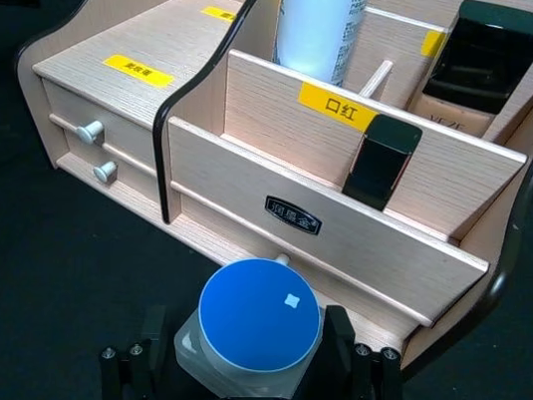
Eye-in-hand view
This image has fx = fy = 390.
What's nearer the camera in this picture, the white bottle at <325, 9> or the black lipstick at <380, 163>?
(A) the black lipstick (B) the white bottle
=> A
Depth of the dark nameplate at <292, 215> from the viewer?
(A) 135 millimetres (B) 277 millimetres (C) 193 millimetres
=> C
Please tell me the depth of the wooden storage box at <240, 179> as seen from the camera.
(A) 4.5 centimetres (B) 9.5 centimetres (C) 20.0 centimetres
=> C
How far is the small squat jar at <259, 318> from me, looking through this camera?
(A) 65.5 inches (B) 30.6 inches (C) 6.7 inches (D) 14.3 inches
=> C
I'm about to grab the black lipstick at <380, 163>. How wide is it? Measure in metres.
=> 0.019 metres
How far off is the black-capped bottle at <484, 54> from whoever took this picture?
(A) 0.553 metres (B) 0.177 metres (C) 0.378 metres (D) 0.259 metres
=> B
